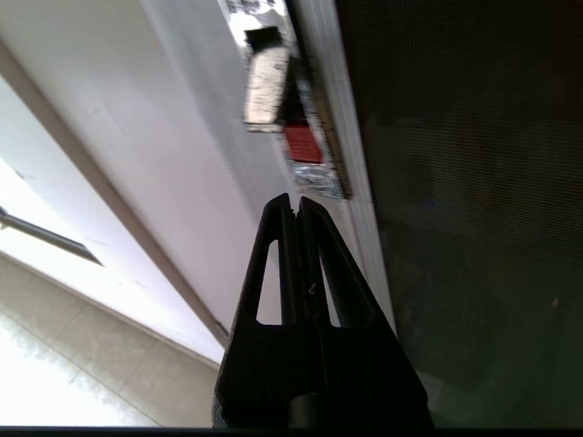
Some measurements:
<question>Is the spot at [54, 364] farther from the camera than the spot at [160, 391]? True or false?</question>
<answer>true</answer>
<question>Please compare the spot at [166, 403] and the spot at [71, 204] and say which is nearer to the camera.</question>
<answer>the spot at [71, 204]</answer>
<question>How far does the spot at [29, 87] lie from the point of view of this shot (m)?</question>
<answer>0.68 m</answer>
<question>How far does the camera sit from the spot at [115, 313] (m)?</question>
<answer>1.98 m</answer>
